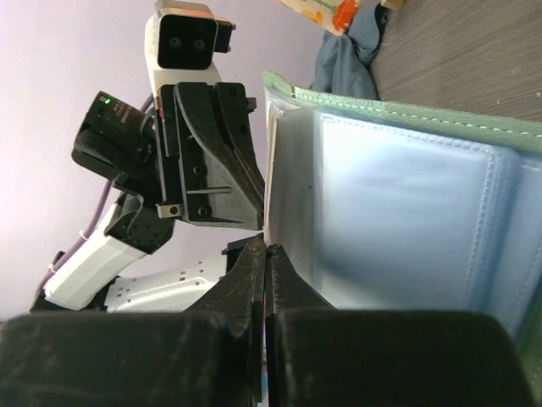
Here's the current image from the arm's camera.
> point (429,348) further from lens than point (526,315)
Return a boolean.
false
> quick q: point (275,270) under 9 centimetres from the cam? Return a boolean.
false
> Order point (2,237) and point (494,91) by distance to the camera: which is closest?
point (494,91)
